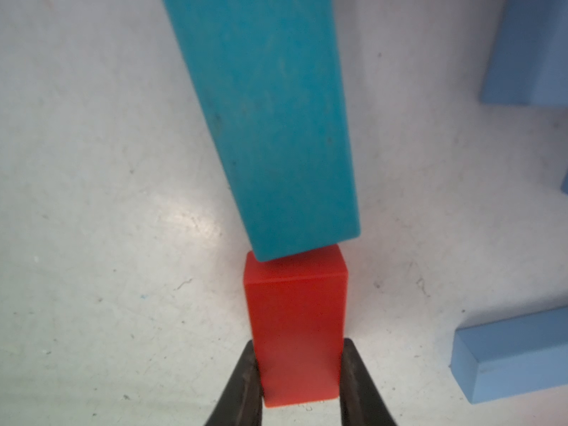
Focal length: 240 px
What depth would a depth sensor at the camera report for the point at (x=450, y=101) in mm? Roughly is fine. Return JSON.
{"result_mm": 60}

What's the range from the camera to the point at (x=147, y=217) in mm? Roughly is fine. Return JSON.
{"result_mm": 72}

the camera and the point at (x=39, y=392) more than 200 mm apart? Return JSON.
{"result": false}

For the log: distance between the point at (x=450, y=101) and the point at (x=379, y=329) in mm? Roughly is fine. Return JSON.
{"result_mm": 80}

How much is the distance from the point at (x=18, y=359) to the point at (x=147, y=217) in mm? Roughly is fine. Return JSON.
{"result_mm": 83}

